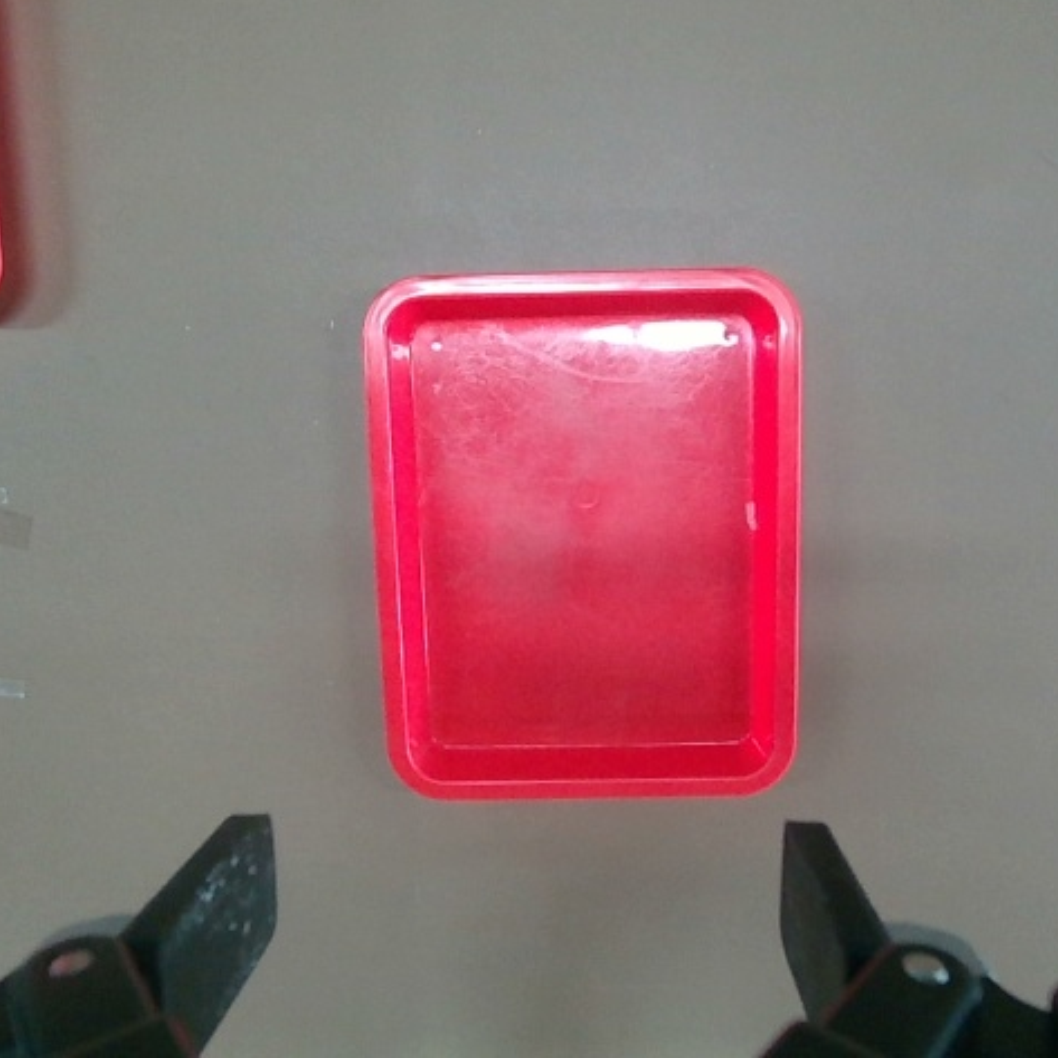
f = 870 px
Prompt: I need the width of the red tray seen at (584,466). Give it in inches. No need to be exact.
Response: 10 inches.

Prompt: Estimate how far from the lens the red tray seen at (584,466) is. Give it in inches. No need to be exact.
Response: 22 inches.

